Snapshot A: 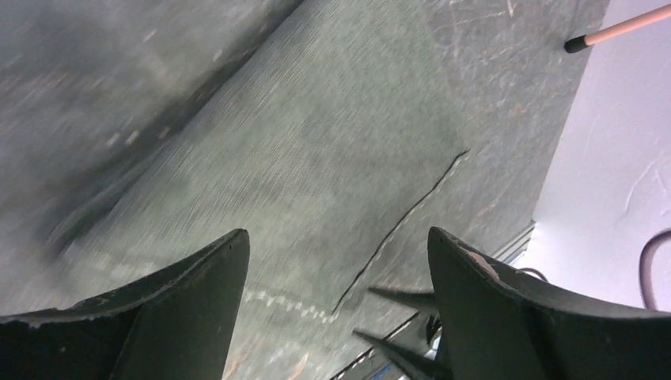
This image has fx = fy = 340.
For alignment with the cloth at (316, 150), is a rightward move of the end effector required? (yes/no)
No.
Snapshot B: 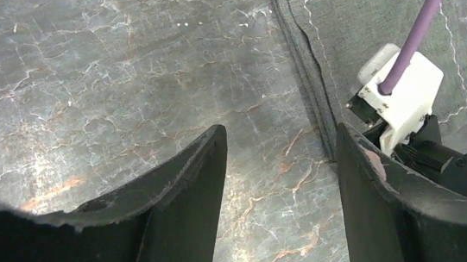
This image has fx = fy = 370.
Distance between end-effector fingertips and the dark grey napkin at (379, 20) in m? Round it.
0.34 m.
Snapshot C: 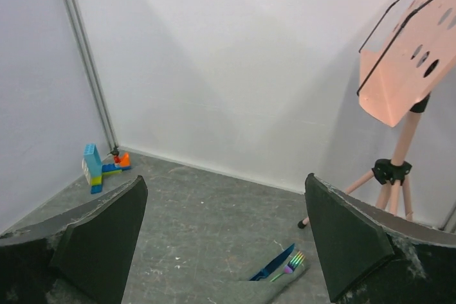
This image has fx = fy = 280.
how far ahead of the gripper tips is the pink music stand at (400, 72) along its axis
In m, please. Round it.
0.21 m.
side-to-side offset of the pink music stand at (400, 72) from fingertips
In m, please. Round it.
0.22 m right.
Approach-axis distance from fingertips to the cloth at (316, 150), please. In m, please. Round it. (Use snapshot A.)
0.09 m.
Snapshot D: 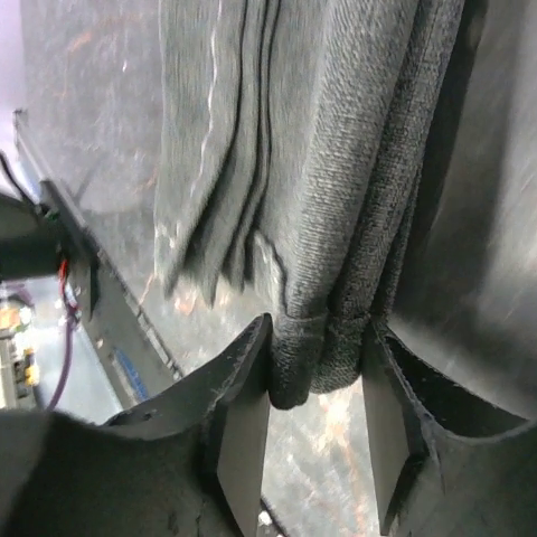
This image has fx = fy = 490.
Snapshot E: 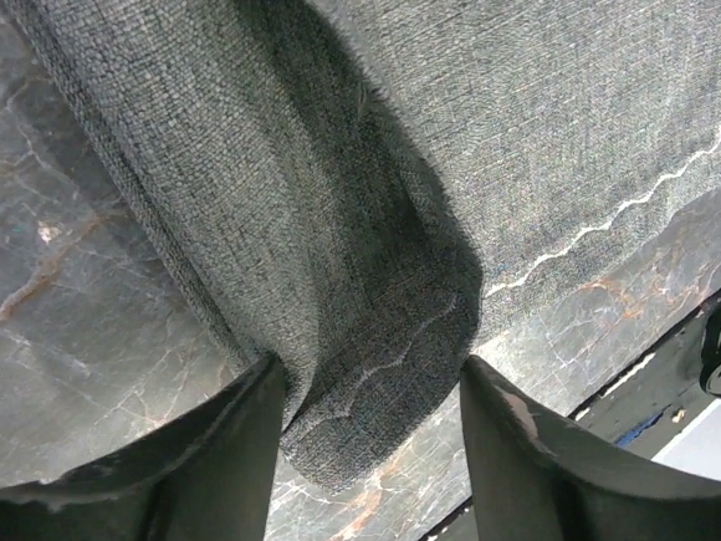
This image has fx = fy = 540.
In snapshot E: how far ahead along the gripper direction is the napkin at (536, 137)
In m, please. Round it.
0.08 m.
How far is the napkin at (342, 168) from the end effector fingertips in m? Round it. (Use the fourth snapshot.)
0.05 m.
